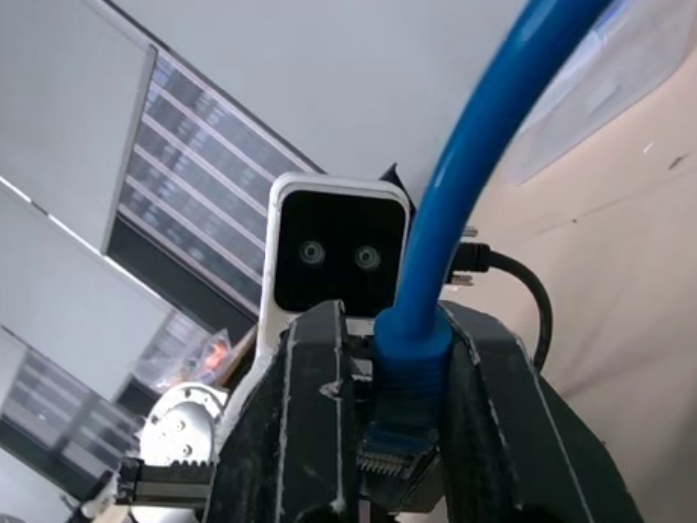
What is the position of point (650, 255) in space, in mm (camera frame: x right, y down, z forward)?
(149, -3, 299)

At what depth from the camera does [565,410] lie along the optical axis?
0.069m

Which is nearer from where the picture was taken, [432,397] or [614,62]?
[432,397]

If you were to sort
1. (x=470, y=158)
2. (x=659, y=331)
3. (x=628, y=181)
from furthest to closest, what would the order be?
(x=628, y=181) > (x=659, y=331) > (x=470, y=158)

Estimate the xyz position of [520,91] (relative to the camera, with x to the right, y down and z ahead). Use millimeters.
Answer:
(18, -18, 64)

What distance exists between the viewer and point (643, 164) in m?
0.376

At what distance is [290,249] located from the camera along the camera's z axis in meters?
0.190

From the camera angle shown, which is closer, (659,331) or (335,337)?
(335,337)

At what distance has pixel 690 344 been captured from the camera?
23.3cm

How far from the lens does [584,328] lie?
0.306 meters

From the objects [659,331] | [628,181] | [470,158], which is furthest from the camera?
[628,181]

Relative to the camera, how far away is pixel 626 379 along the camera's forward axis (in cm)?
25.3

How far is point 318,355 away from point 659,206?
11.87 inches

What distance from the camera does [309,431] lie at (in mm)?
64

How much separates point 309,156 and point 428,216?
123.7 cm

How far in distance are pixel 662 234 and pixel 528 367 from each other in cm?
26.6

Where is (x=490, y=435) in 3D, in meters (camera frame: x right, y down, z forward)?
(0.016, 0.019, 0.067)

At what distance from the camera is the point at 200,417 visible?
0.894 feet

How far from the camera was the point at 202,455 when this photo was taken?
258 millimetres

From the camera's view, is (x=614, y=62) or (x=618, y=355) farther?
(x=614, y=62)

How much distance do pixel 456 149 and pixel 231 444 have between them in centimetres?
4.2

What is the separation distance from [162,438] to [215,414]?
1.04 inches
